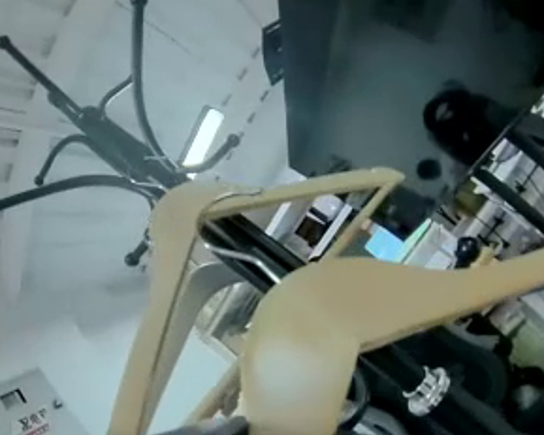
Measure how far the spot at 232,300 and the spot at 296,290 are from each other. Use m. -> 2.47 meters
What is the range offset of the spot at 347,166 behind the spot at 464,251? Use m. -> 0.95 meters
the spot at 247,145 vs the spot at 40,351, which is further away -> the spot at 247,145
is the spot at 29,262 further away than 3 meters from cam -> no
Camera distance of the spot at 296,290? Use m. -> 0.12 meters
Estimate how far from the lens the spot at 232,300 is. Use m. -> 2.46 meters
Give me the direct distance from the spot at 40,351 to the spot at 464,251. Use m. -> 2.22 meters
